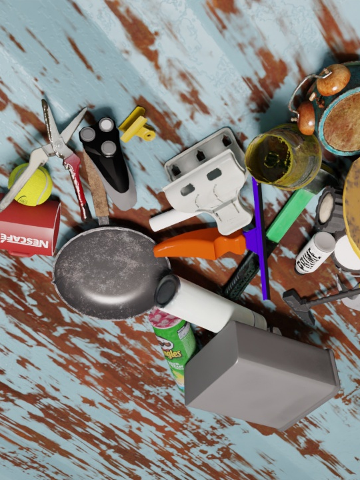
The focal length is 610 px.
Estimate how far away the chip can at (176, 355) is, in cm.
119.6
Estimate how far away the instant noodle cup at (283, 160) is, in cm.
86.5
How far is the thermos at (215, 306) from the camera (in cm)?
110.2
